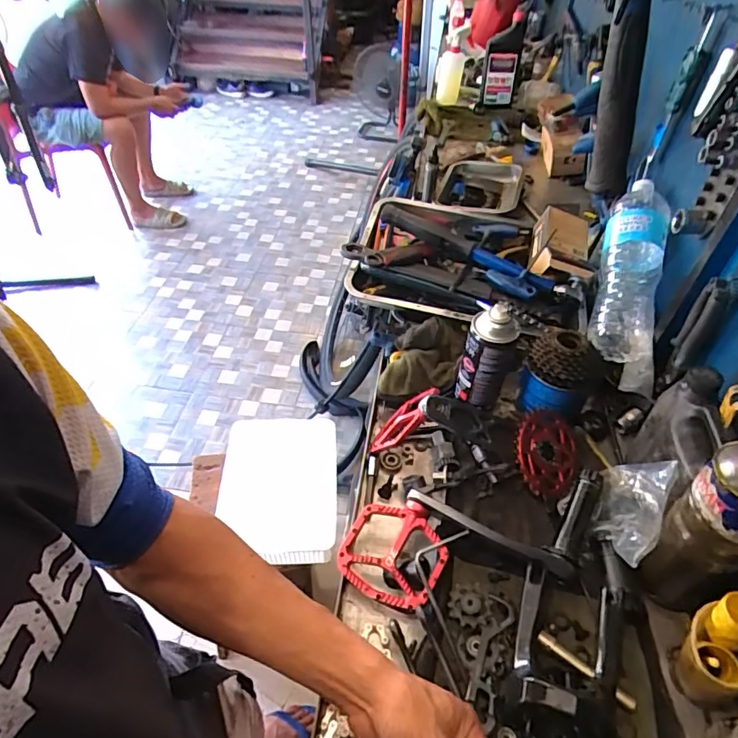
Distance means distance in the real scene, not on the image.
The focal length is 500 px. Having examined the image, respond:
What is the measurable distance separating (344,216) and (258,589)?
261.8cm

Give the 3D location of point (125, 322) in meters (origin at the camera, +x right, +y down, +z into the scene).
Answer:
(-1.093, -0.208, 2.224)

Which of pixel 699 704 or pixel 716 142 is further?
pixel 716 142

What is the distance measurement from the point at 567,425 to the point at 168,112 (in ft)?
8.205

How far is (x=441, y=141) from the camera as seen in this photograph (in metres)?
1.572

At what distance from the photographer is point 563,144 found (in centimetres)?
129.4

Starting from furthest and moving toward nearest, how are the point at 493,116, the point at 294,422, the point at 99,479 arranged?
the point at 493,116, the point at 294,422, the point at 99,479

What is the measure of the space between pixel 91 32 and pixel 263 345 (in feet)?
5.073

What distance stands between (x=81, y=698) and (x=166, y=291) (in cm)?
232.3

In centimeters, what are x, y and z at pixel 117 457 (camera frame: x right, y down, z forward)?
(-17.8, 6.3, 35.2)

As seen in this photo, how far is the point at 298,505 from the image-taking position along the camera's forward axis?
1170 millimetres

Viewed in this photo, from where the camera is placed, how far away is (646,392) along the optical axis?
0.742 meters

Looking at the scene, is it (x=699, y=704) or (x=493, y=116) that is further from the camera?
(x=493, y=116)

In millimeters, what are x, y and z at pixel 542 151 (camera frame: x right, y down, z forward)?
(497, -624, 1425)

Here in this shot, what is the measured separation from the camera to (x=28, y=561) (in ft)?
0.785

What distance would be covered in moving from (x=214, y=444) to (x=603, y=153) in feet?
5.062

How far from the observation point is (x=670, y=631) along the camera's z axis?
0.554 metres

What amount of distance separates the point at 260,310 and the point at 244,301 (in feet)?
0.358

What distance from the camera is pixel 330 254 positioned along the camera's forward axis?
2.559 metres

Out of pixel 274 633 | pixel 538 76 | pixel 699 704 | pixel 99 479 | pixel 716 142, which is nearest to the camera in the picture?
pixel 99 479

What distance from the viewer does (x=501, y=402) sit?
77.9cm

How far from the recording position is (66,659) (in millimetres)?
258

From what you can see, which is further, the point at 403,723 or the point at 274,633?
the point at 274,633
